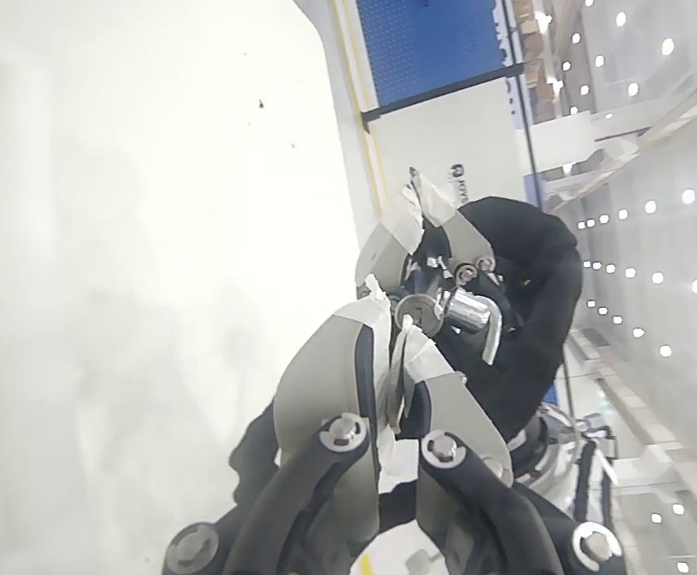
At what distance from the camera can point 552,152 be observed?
4.946 metres

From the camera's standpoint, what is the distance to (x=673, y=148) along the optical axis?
469.6 cm

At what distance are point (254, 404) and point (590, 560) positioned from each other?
1.218 ft

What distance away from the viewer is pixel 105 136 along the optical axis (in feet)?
1.002

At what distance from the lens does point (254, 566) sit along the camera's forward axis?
0.062 metres

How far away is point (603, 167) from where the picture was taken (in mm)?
5360

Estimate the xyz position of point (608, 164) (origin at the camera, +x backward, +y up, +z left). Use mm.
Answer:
(-5301, 1682, -3472)

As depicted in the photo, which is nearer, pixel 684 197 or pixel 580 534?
pixel 580 534

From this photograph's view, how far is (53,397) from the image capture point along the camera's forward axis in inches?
9.13

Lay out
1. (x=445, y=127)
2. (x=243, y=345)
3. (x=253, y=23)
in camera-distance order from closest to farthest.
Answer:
(x=243, y=345) < (x=253, y=23) < (x=445, y=127)

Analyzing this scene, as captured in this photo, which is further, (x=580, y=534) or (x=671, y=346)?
(x=671, y=346)

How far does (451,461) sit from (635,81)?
6.477 m

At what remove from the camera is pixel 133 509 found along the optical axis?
0.852 feet

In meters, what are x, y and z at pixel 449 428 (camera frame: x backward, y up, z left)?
(-0.094, -0.034, -0.024)

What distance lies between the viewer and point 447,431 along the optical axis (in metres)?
0.094

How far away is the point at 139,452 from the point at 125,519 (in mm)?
42

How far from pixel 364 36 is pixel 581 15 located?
409.5cm

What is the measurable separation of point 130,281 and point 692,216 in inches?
236.79

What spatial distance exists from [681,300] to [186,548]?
6353 mm

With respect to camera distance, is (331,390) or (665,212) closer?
(331,390)

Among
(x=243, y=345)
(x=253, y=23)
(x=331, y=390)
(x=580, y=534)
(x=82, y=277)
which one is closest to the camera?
(x=580, y=534)

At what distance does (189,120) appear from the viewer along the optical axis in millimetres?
393

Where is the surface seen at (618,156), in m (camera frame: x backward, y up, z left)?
(-5.104, 1.727, -3.485)
